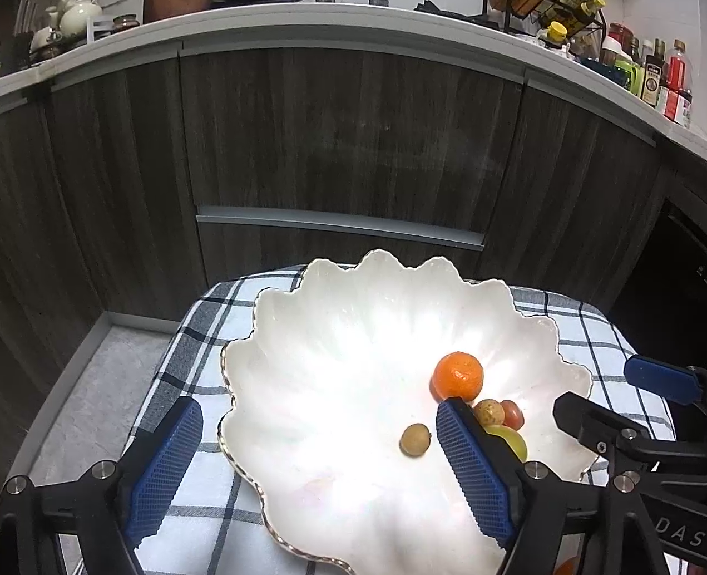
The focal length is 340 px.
From the lens, the spot at 288,156 is about 56.2 cm away.
From the viewpoint of this photo, the spot at 564,146 is 50.7 cm away.
The spot at 246,497 is at a depth of 19.2 cm.
Of the spot at 285,476 and the spot at 302,202, the more remote from the camera is the spot at 302,202.
The spot at 390,495 is at a depth of 20.3 cm.
From where the picture was taken, the spot at 324,505 is about 18.6 cm away.
